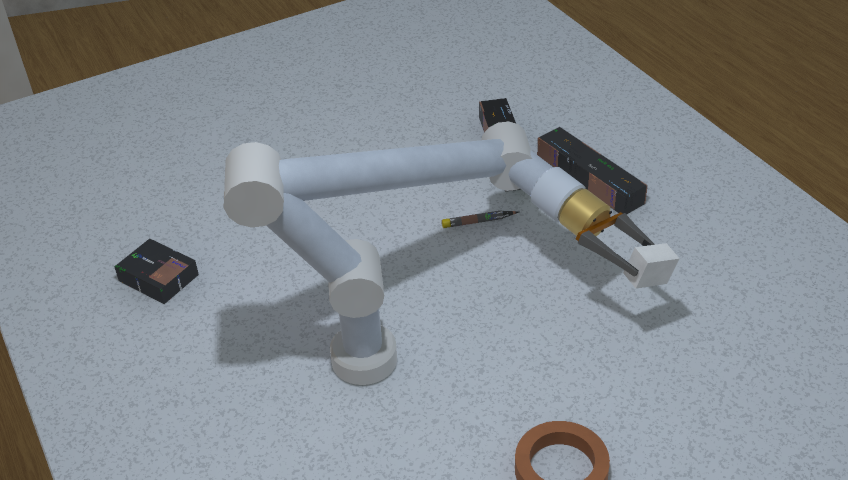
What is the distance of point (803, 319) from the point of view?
1.439 metres

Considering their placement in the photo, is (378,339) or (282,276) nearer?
(378,339)

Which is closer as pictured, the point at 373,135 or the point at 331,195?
the point at 331,195

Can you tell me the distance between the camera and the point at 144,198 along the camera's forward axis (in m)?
1.692

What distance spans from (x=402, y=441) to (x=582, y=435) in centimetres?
21.8

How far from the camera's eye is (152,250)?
5.091ft

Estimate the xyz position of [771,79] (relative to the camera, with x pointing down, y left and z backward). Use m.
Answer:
(-0.506, -1.095, -3.394)

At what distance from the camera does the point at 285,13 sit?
12.576 ft

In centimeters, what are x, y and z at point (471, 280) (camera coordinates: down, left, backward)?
(5.7, -6.7, -152.2)

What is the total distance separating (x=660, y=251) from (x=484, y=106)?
1.739 ft

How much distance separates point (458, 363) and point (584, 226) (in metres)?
0.241

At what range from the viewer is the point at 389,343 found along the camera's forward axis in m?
1.389

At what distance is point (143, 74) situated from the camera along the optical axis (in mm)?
1964

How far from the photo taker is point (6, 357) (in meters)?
2.628

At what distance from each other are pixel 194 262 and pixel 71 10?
8.878 feet

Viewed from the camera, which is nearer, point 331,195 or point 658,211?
point 331,195

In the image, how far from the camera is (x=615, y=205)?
161.5 cm
